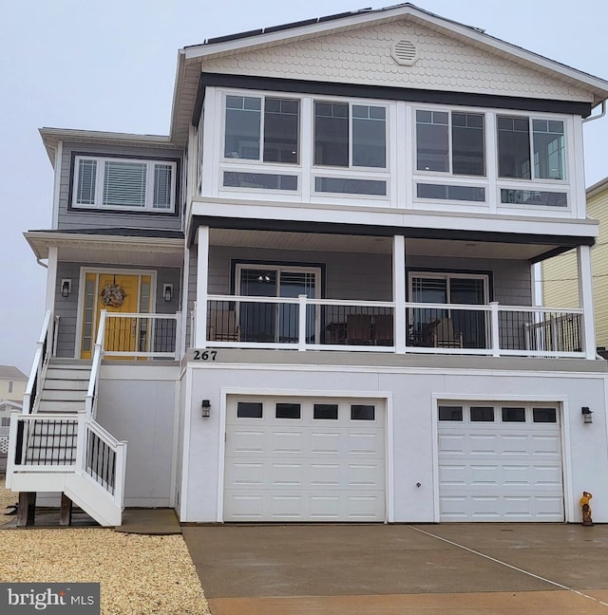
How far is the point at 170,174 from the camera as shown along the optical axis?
1777cm

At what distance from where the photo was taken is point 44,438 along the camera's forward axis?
11.7 metres

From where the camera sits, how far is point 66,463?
11.3 meters

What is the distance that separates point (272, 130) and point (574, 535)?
8.00m

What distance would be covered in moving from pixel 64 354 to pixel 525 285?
31.5 feet

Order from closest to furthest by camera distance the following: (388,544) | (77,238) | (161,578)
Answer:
1. (161,578)
2. (388,544)
3. (77,238)

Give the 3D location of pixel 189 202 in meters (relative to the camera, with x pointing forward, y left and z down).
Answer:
(14.98, 2.17, -1.99)

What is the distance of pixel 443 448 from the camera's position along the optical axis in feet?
42.4

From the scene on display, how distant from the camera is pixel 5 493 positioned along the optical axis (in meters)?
16.8

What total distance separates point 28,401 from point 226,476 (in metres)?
3.26

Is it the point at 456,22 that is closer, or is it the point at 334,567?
the point at 334,567

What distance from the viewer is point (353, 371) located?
12.8 m

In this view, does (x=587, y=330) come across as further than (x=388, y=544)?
Yes

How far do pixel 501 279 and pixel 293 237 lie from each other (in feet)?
15.4

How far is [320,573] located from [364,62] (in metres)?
9.00

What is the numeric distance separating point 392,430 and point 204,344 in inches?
131

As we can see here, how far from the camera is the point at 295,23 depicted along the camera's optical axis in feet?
44.3

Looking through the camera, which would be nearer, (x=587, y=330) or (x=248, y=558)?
(x=248, y=558)

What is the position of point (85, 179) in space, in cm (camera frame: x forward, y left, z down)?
(1752, 482, -283)

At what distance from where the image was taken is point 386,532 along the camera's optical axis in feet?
37.7

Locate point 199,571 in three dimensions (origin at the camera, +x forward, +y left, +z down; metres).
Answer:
(8.27, 1.10, 2.76)

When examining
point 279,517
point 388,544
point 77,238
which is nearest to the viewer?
point 388,544

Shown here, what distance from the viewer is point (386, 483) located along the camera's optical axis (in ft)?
41.4
